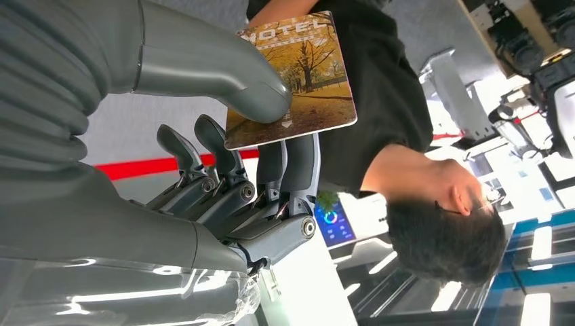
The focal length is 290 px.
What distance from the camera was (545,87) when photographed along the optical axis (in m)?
1.279

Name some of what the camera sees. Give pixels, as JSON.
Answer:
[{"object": "card", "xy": [292, 75]}]

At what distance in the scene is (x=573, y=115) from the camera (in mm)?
1229
